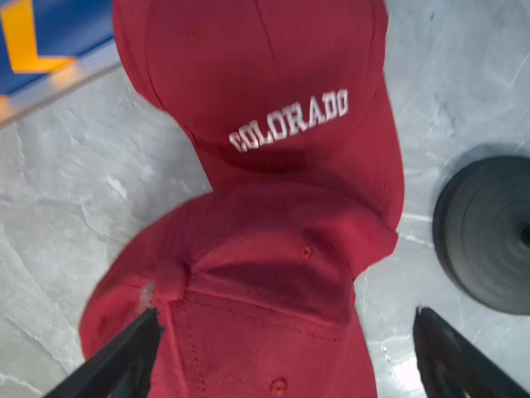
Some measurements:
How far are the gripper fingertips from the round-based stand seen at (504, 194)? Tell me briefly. Something like 19.6 centimeters.
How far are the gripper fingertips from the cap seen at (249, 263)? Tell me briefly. Something like 3.5 centimeters.
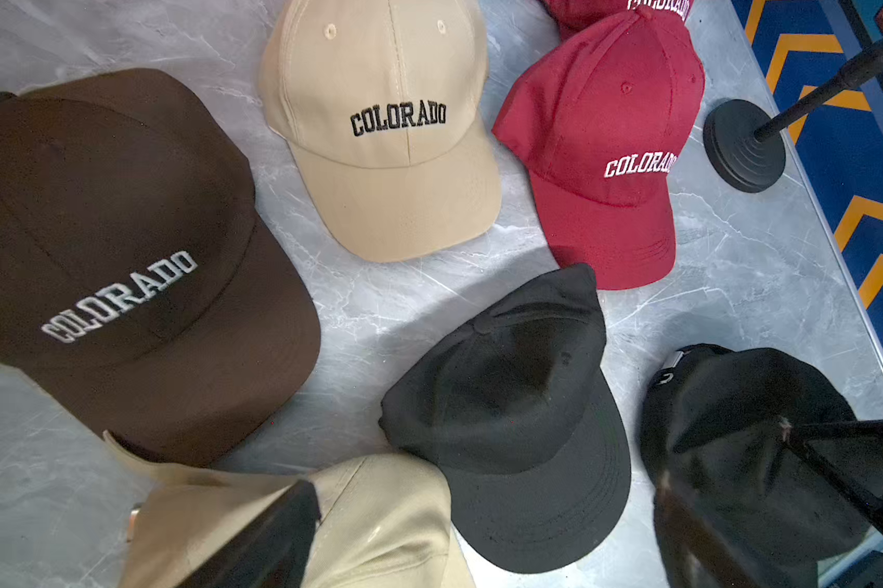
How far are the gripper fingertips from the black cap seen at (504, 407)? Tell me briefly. Something like 13.3 centimeters.
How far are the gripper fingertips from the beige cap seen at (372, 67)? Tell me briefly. Something like 26.8 centimeters.
